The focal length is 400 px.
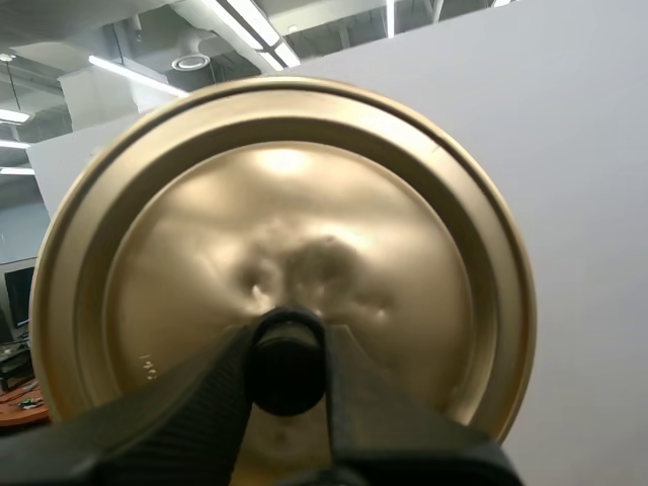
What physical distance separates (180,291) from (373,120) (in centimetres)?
10.1

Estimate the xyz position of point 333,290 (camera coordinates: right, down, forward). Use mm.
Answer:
(1, 19, 154)

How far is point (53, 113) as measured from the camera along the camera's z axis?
3785mm

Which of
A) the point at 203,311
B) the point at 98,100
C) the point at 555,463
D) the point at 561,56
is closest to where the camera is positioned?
the point at 203,311

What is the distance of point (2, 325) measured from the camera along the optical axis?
2780 mm

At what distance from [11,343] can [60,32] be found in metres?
2.157

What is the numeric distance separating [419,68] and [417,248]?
357 mm

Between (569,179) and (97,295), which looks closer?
(97,295)

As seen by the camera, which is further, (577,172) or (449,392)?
(577,172)

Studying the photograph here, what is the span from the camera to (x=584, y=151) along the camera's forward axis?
0.434m

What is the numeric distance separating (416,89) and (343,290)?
1.201 ft

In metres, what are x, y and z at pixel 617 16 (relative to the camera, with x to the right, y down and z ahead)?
(0.301, -0.238, 0.412)

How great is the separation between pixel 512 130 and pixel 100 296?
1.438ft

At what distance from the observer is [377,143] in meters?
0.157

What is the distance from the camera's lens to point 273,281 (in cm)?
15.3

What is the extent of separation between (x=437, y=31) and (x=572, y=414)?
0.490m

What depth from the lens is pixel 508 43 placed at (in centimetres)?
42.9

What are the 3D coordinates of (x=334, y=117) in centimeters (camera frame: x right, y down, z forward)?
(0.1, -4.9, 15.5)

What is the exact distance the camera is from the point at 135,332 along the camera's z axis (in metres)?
0.154

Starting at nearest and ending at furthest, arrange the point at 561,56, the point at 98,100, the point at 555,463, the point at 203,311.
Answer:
the point at 203,311 → the point at 561,56 → the point at 555,463 → the point at 98,100

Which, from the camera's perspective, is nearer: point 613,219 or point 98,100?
point 613,219

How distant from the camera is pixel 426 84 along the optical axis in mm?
448

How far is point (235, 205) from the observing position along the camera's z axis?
0.155 m
